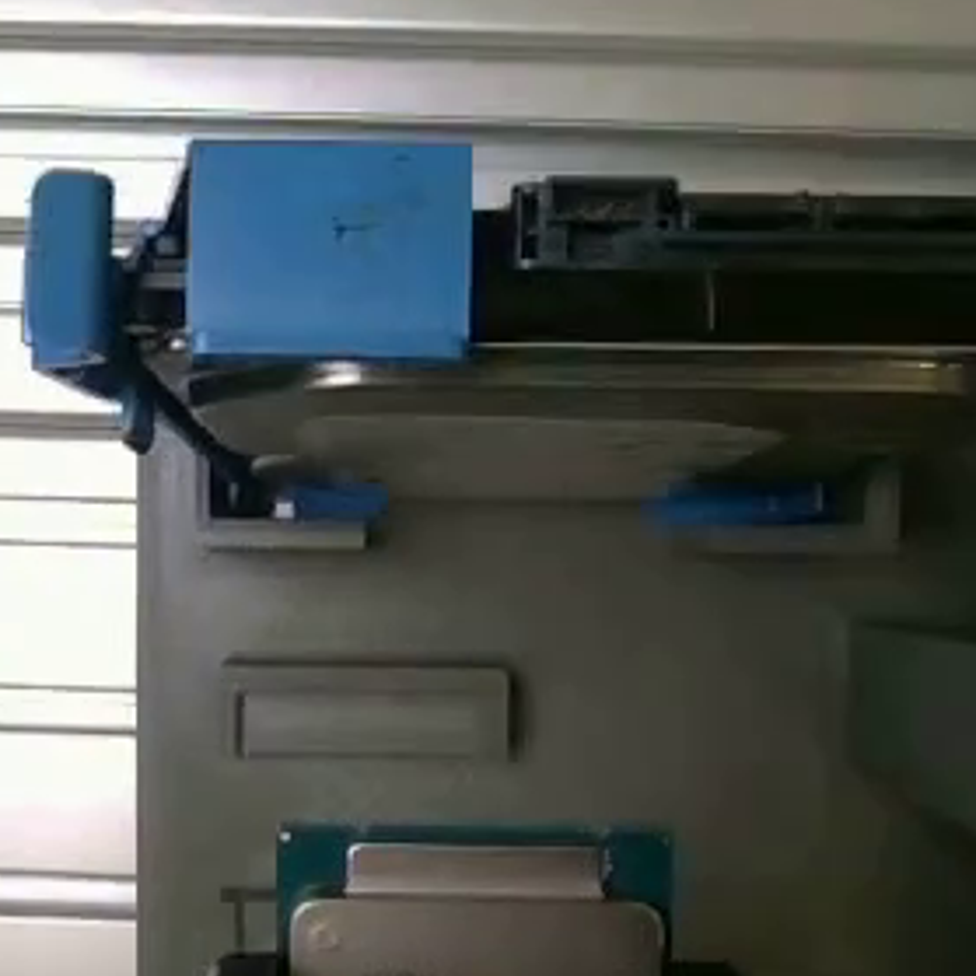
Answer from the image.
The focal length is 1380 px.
Is it accurate to tell a viewer of this photo that the blue-framed hard drive at [645, 285] sits on the right side of the small raised block at [372, 704]?
Answer: Yes
Which side edge of the frame is the blue-framed hard drive at [645, 285] closest to: left or right?
Answer: Right
Trimming the picture strip by strip from its top, does the blue-framed hard drive at [645, 285] survive longer than the small raised block at [372, 704]?
Answer: No
A helper must lay a rope straight from the camera to one object. Which requires the shortest rope, the small raised block at [372, 704] or the blue-framed hard drive at [645, 285]?
Answer: The blue-framed hard drive
